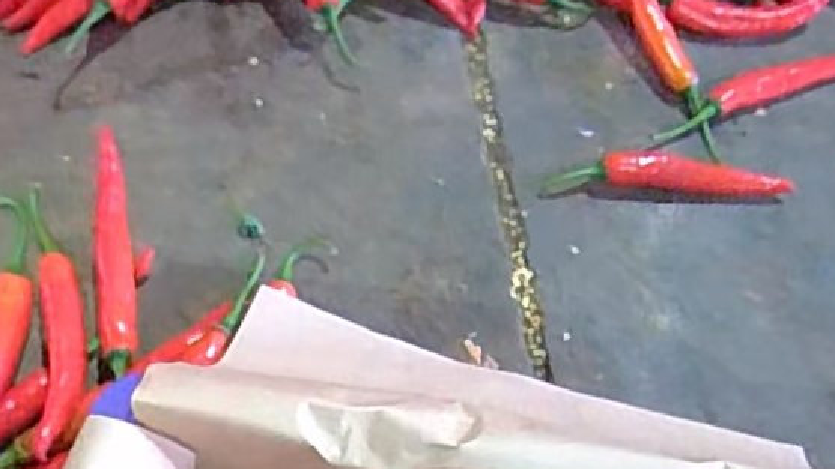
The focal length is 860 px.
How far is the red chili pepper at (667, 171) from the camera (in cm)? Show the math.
Edges: (546, 180), (793, 185)
Physical size ≈ 14.5 cm
Size in the image = sqrt((793 - 546)^2 + (185 - 180)^2) = 247 px
Depth = focal length * physical size / size in the image = 860 * 14.5 / 247 = 50.5 cm
